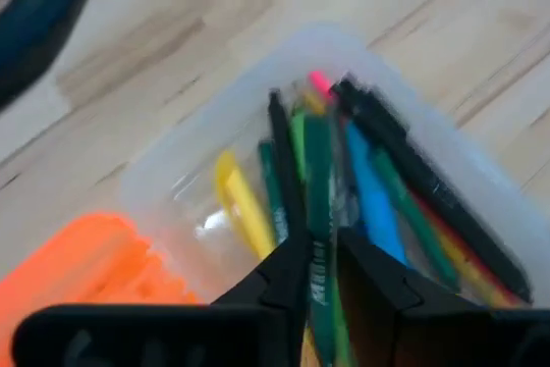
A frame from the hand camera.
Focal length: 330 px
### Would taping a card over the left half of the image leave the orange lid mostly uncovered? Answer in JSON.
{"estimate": "no"}

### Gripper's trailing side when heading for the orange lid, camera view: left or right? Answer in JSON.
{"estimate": "right"}

